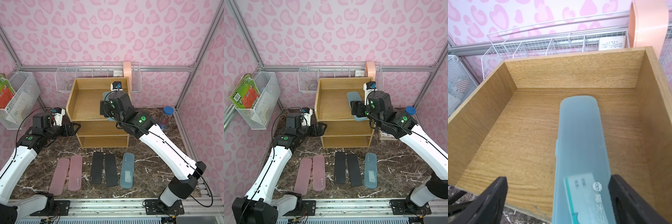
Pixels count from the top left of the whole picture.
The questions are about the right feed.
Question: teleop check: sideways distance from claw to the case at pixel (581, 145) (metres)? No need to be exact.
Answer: Looks like 0.04 m right.

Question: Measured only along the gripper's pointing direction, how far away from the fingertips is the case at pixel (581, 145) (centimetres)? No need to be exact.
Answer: 9 cm from the fingertips.

